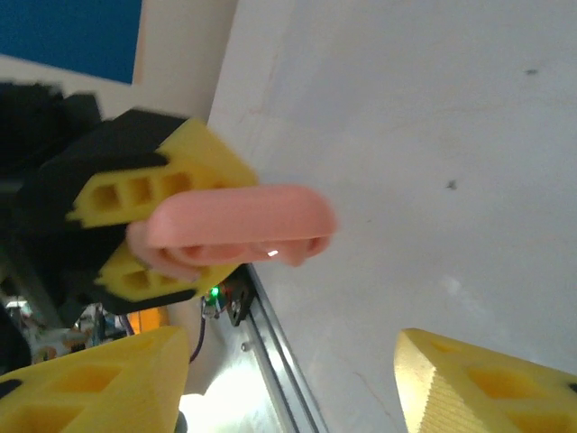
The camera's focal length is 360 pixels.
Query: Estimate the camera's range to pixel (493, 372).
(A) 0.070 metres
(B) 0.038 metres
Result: A
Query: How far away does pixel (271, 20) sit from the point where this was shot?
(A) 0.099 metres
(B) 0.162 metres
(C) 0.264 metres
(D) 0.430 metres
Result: D
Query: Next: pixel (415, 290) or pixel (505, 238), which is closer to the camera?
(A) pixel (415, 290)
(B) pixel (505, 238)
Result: B
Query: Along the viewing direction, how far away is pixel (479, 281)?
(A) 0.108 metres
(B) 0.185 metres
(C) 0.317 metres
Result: B
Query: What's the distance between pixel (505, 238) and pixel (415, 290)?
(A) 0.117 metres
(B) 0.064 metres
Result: B
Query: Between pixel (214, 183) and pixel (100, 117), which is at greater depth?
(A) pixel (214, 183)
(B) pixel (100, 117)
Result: B
